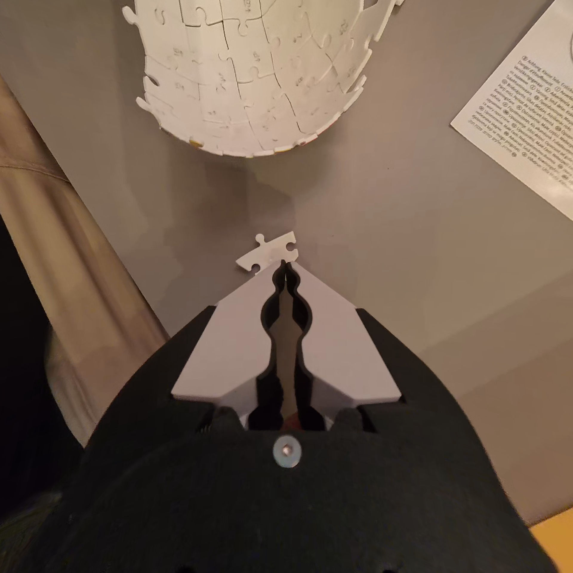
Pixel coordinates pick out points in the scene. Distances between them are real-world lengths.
Pixel [368, 149] and pixel [186, 365] are 15.8 centimetres apart.
Seen from the camera, pixel [368, 149] lies at a depth of 15.2 centimetres.
Taking depth into account, pixel [276, 250] and pixel [374, 75] are 12.5 centimetres apart.
